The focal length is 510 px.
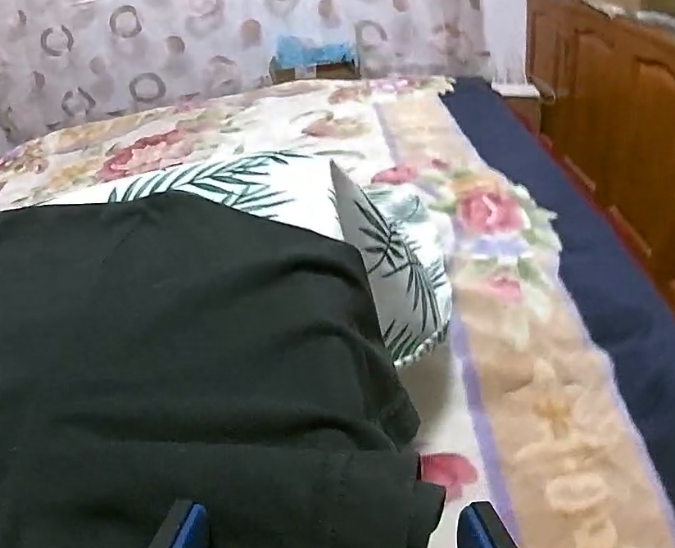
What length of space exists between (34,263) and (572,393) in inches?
19.14

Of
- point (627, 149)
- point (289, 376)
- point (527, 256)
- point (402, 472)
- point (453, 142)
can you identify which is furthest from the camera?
point (627, 149)

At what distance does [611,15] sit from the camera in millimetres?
1308

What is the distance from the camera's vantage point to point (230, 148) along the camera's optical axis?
1.086 m

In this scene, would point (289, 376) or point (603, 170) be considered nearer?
point (289, 376)

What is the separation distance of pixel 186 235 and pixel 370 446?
152 millimetres

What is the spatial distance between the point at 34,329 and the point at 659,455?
51.8 centimetres

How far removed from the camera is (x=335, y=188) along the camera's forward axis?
0.997 feet

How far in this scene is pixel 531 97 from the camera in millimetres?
1953

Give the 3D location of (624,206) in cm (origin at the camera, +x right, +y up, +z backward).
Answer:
(91.4, 25.8, -145.5)

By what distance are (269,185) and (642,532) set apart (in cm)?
41.0

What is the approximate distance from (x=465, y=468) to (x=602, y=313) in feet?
0.916

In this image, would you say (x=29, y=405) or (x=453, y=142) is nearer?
(x=29, y=405)

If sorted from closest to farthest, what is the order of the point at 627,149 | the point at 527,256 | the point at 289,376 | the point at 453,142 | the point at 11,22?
the point at 289,376 < the point at 527,256 < the point at 453,142 < the point at 627,149 < the point at 11,22

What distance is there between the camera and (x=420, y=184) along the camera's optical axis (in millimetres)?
855

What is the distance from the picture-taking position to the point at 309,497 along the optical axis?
0.378 ft

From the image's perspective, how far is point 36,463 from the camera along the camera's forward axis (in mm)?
146

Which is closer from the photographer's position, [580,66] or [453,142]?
[453,142]

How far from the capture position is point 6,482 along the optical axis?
141 millimetres

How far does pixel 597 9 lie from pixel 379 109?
932 millimetres

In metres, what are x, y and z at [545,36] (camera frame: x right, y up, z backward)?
(0.830, 1.015, -1.814)

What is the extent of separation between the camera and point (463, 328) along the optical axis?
1.858 ft

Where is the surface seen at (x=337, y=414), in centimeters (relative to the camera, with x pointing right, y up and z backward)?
(0.0, -4.5, -15.7)
